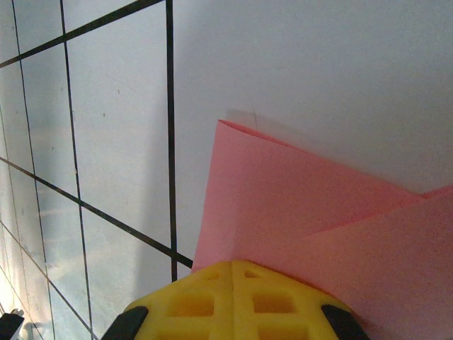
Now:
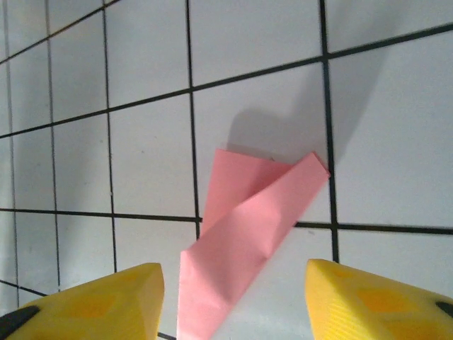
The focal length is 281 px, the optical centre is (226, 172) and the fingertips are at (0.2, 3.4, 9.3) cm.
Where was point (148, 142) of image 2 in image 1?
[110, 98]
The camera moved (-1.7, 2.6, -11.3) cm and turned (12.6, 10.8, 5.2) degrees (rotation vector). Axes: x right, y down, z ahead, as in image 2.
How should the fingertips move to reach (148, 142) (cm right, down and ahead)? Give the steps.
Match in image 1: (110, 98)
Lens distortion: small
Corrected for the turn = (110, 98) rotated by (-12.6, -10.8, -5.2) degrees = (43, 171)
Shift in x = 43 - 148 = -105 px
Pixels from centre = 43 - 226 = -183 px
Depth = (focal length × move right - pixels from centre × move ahead) / shift = (281 × (-1.7) - (-183) × (-11.3)) / (-105) = (-477.7 - 2067.9) / (-105) = -2545.6 / (-105) = 24.2 cm
Right of the camera = (x - centre x) × depth / focal length = (148 - 226) × 24.2 / 281 = -6.7 cm
Down from the camera = (y - centre y) × depth / focal length = (142 - 172) × 24.2 / 281 = -2.6 cm
From the fingertips = (right, down, depth) - fingertips = (-6.7, -2.6, 24.2) - (0.2, 3.4, 9.3) = (-6.9, -6.0, 14.9) cm
Between the fingers? no
